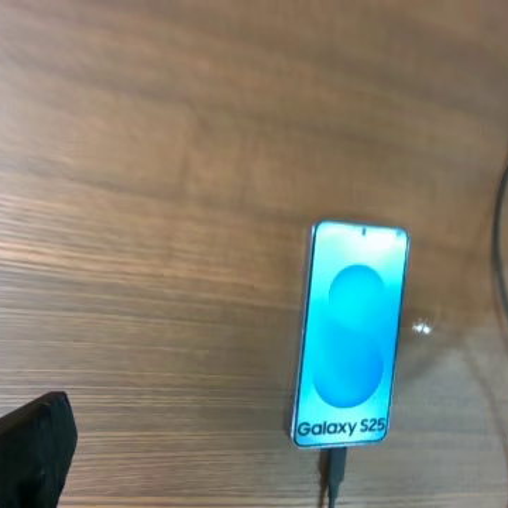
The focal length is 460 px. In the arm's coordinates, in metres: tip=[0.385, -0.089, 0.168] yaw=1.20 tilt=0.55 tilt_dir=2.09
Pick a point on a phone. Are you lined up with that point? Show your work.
Phone: pixel (360, 251)
Going straight down, the gripper lands at: (184, 300)
Error right in the picture ≈ 0.111 m
Error up in the picture ≈ 0.029 m
Picture right, in the arm's axes = (cos(yaw), sin(yaw)) = (cos(1.20), sin(1.20)) = (0.362, 0.932)
Picture up, in the arm's axes = (-sin(yaw), cos(yaw)) = (-0.932, 0.362)
Move = error right × picture right + error up × picture up = 0.111 × (0.362, 0.932) + 0.029 × (-0.932, 0.362) = (0.013, 0.114) m
Target = tip + move = (0.385, -0.089) + (0.013, 0.114) = (0.398, 0.025) m
Length of the move = √(0.013² + 0.114²) = 0.115 m
Lined up (within 0.02 m)? 0.115 ≥ 0.02, so no
